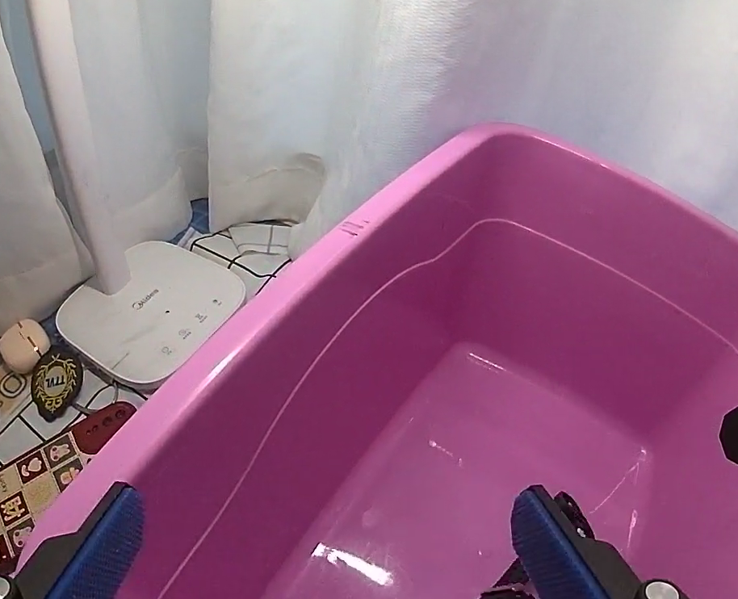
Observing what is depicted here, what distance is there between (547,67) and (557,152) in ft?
0.186

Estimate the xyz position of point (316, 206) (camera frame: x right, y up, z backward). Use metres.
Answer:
(-0.043, 0.078, -0.407)

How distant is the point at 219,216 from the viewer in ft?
1.500

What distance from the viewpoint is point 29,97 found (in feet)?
0.840

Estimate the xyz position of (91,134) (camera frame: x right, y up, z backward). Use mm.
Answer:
(-192, 123, -298)

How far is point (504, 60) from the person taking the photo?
0.255m

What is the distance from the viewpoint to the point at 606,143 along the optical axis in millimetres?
308

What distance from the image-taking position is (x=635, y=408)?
0.336 m

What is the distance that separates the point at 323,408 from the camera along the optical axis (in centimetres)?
22.2

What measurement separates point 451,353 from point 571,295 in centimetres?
10.7

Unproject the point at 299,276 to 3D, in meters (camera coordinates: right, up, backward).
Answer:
(-0.024, 0.008, -0.176)

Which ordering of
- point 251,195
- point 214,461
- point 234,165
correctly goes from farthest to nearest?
point 251,195 → point 234,165 → point 214,461

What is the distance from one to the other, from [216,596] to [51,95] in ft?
1.018

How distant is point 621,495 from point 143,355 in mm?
378

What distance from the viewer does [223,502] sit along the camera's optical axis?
16.9 centimetres

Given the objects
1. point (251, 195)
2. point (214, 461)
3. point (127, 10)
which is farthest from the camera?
point (251, 195)

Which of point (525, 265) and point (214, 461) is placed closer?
point (214, 461)

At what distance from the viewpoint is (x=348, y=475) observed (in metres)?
0.300

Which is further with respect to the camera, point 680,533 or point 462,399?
point 462,399

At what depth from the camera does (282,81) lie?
1.229 ft

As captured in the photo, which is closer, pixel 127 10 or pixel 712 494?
pixel 712 494

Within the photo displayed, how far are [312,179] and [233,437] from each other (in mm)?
338

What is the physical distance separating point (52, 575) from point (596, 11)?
0.353 m
